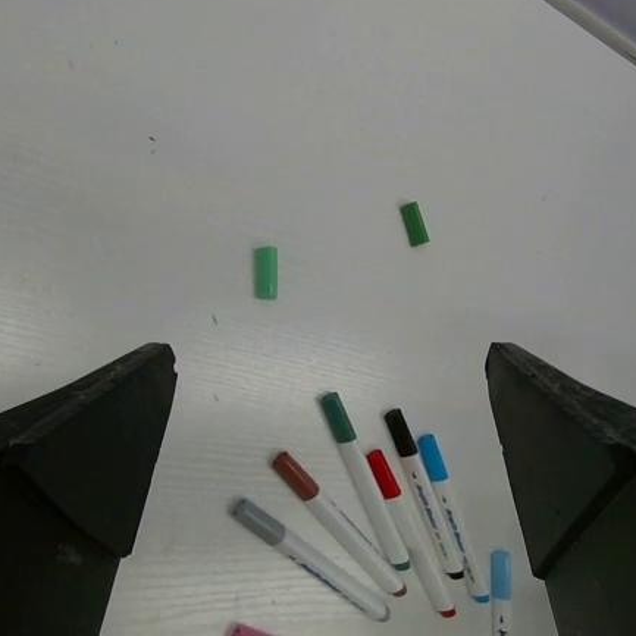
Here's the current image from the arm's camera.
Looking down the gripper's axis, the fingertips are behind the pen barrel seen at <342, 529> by 0.023 metres.
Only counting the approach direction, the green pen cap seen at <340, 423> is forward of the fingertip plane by 0.077 metres.
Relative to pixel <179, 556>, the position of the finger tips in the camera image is higher.
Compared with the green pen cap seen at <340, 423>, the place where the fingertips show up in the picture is higher.
